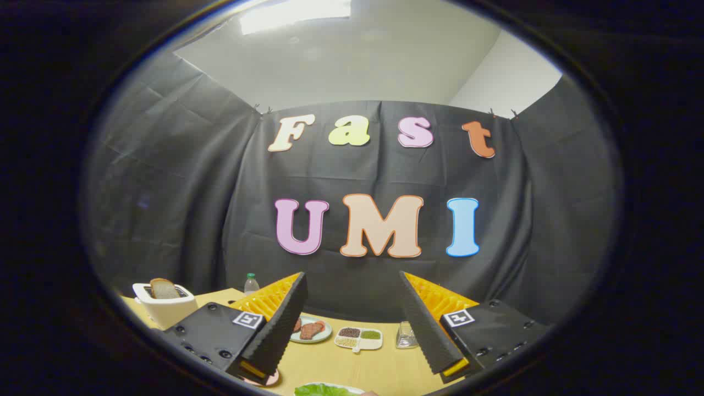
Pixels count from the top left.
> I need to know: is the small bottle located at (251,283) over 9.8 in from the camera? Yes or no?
Yes
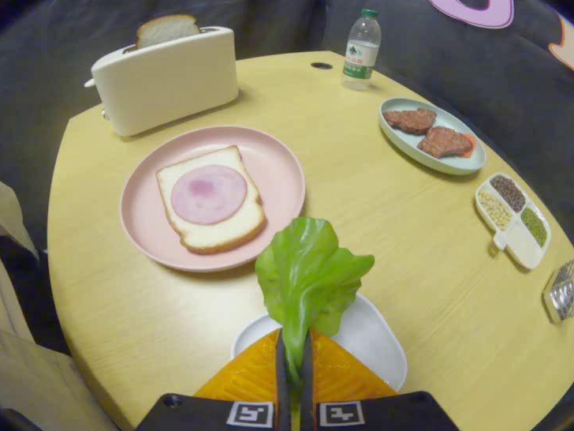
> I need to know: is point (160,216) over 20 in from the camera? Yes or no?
No
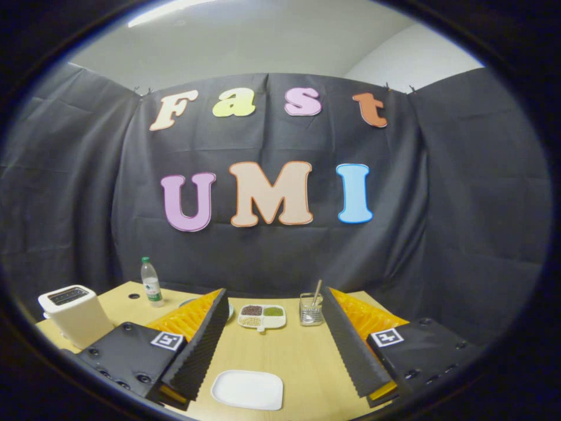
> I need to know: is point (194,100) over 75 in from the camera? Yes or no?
No
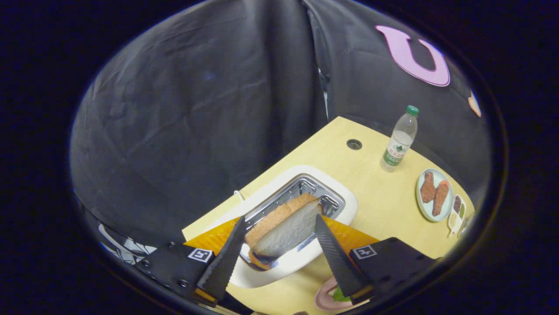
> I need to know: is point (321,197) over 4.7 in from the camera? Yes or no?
Yes
